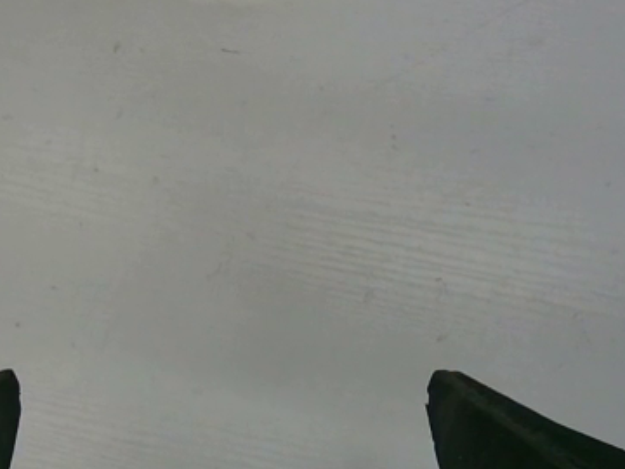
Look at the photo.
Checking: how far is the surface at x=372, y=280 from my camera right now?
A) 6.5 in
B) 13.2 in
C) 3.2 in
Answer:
B
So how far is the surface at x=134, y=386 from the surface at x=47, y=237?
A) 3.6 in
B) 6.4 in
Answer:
A
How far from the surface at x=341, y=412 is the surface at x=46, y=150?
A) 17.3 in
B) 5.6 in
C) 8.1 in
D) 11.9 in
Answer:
C
